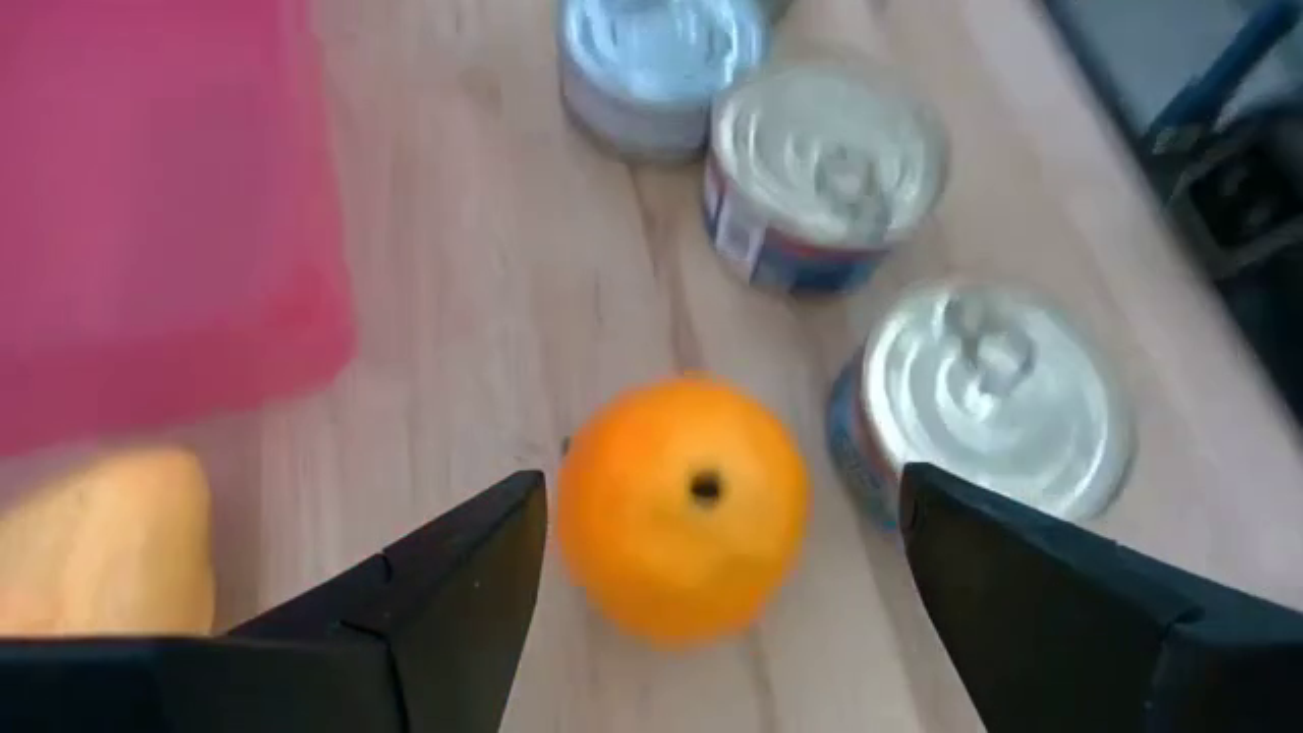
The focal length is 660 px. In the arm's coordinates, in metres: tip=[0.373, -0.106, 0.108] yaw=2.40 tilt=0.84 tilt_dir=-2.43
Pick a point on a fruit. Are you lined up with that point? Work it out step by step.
Fruit: pixel (681, 499)
Going straight down, the gripper lands at: (678, 547)
Error right in the picture ≈ 0.000 m
Error up in the picture ≈ 0.010 m
Picture right, in the arm's axes = (cos(yaw), sin(yaw)) = (cos(2.40), sin(2.40)) = (-0.737, 0.675)
Picture up, in the arm's axes = (-sin(yaw), cos(yaw)) = (-0.675, -0.737)
Move = error right × picture right + error up × picture up = 0.000 × (-0.737, 0.675) + 0.010 × (-0.675, -0.737) = (-0.007, -0.007) m
New position = tip + move = (0.373, -0.106) + (-0.007, -0.007) = (0.366, -0.113) m
Distance to move = √((-0.007)² + (-0.007)²) = 0.010 m
Lined up (within 0.02 m)? 0.010 < 0.02, so yes
